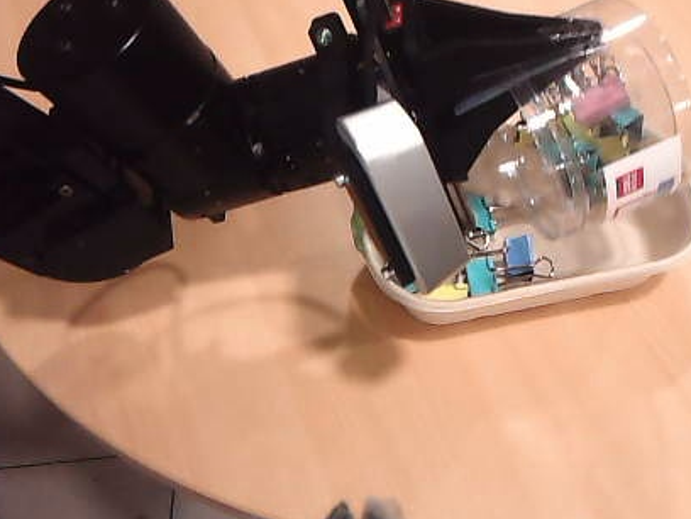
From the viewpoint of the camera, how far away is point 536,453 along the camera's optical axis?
389 millimetres

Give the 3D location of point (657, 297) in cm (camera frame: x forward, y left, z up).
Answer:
(43.2, -18.0, -2.2)

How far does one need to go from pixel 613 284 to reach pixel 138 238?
0.793 ft

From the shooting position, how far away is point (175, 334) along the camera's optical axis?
17.34 inches

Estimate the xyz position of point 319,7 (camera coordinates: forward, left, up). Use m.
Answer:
(0.586, 0.020, 0.192)

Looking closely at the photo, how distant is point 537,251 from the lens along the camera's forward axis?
17.68 inches

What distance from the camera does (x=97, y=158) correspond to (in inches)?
13.23

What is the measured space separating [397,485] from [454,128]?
0.586 feet

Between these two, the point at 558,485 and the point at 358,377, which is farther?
the point at 358,377

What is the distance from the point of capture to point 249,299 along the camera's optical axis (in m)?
0.449

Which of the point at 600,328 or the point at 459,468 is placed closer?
the point at 459,468

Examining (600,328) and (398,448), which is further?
(600,328)

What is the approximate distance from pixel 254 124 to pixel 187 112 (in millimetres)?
30

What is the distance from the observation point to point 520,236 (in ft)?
1.494

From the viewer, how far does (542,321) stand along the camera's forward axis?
1.408 feet

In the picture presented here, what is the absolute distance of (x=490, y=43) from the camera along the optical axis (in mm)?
315

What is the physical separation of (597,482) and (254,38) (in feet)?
1.265
